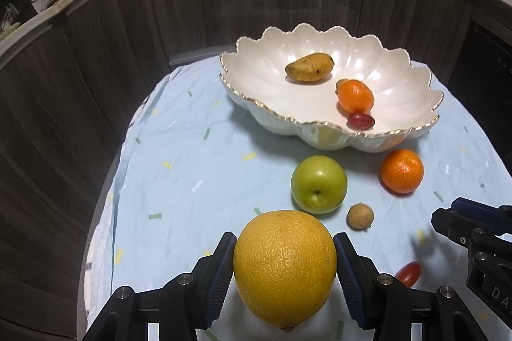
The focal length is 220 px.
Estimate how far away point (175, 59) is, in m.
0.547
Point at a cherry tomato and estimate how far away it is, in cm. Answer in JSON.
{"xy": [409, 274], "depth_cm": 14.4}
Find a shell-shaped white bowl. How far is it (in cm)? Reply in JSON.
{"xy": [286, 106], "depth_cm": 27.0}
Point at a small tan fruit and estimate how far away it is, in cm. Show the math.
Position in the image: (359, 216)
Endpoints: (354, 229), (365, 204)
Apparent size = √((365 − 354)² + (229 − 204)²) = 27 px
Real size ≈ 2.3 cm
Distance from the camera = focal length × real size ÷ apparent size = 220 × 2.3 ÷ 27 = 18.7 cm
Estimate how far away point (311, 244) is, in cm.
9.5
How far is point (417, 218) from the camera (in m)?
0.186
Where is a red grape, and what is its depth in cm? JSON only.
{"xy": [357, 121], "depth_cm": 23.7}
